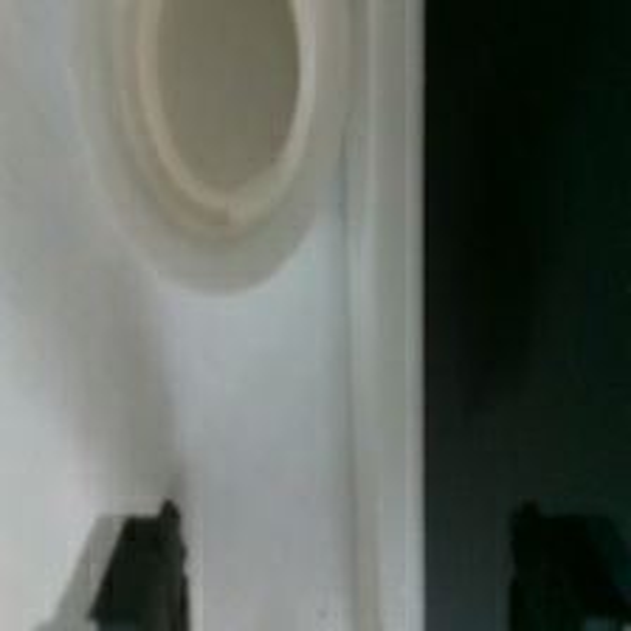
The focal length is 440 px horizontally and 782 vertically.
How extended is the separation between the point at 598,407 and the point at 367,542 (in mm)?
55

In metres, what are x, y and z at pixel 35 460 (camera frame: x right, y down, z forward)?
(-0.059, 0.017, 0.092)

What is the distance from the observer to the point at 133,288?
0.291 feet

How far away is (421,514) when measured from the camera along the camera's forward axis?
3.97 inches

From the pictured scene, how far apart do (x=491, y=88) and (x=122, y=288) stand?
77 millimetres

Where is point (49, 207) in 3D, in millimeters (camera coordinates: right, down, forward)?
(-52, -11, 85)

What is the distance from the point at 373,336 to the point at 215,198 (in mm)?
36

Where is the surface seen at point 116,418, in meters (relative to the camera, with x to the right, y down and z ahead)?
(-0.042, 0.013, 0.092)

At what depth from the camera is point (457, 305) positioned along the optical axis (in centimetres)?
9.5

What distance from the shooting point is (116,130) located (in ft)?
0.276

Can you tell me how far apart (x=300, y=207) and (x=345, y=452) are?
0.104 feet

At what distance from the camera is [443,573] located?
0.103m

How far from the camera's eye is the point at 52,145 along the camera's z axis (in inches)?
3.31

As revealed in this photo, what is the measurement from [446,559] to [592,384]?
0.039 meters

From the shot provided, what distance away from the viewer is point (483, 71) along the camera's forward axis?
0.089 m

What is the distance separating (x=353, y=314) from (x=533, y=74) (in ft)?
0.147

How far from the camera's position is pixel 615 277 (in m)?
0.097

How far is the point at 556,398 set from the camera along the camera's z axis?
3.91 inches
